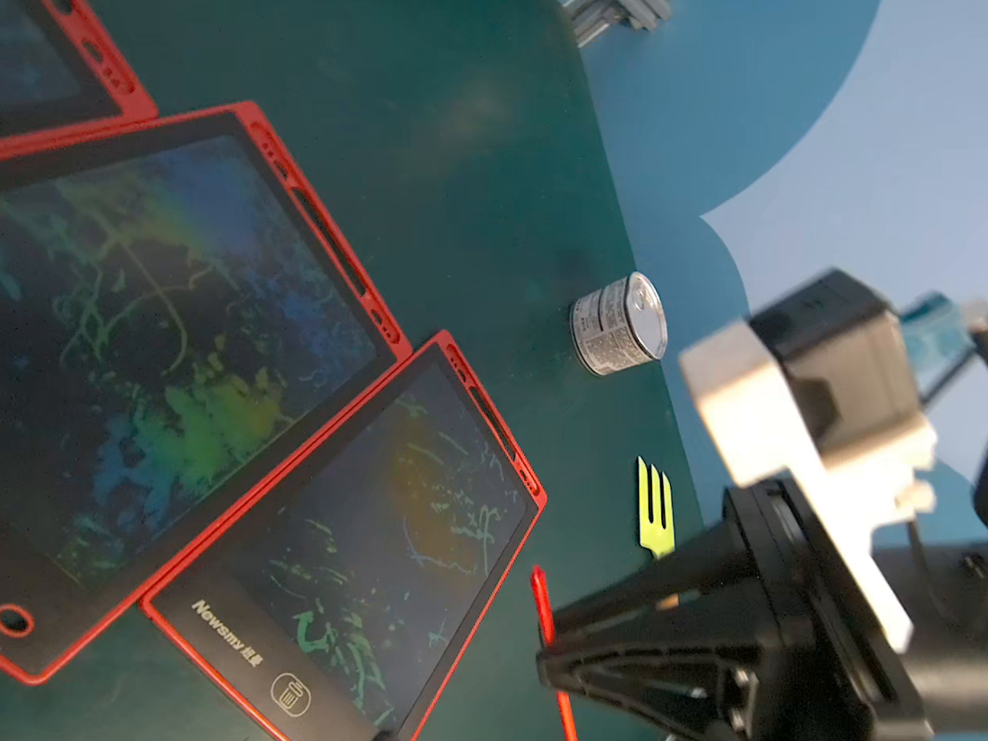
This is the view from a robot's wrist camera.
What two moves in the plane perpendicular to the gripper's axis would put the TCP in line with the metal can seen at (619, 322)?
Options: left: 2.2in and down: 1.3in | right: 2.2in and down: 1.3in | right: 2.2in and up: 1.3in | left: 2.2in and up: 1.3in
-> right: 2.2in and down: 1.3in
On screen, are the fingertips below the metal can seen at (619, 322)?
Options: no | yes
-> yes
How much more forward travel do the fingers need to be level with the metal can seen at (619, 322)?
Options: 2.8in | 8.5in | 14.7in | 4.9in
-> 14.7in
